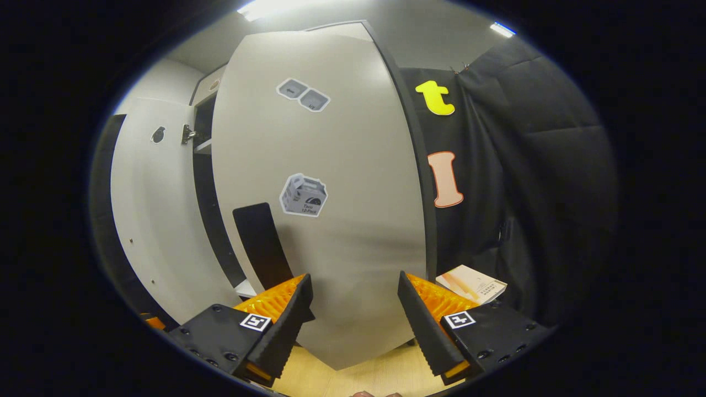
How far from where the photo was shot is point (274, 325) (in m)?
0.062

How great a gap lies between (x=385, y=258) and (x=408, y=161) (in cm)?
15.6

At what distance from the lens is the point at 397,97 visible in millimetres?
213

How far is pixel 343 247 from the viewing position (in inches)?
8.85

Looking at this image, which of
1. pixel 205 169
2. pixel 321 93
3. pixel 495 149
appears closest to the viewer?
pixel 321 93

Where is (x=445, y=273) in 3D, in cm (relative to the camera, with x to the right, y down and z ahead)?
(36.4, 32.2, 58.0)

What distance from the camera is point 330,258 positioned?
0.223m

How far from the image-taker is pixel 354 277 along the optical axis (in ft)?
0.760

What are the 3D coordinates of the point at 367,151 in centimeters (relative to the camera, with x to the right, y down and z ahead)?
(1.7, -7.3, 21.6)

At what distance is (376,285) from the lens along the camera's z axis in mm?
239

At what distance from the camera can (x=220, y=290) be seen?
0.284m

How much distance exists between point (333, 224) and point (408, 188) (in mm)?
113

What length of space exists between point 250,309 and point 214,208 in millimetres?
426

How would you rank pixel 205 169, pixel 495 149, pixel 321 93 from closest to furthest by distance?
pixel 321 93, pixel 205 169, pixel 495 149

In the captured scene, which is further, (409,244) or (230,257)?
(230,257)

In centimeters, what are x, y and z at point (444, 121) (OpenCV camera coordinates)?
(44.3, -45.1, 69.5)

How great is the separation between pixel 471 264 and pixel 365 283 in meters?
0.816

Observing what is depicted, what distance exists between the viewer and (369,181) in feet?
0.726

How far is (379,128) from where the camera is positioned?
21.5 cm

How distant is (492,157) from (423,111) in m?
0.434

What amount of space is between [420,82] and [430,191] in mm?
909

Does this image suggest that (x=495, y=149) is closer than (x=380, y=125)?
No

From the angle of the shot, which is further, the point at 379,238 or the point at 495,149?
the point at 495,149
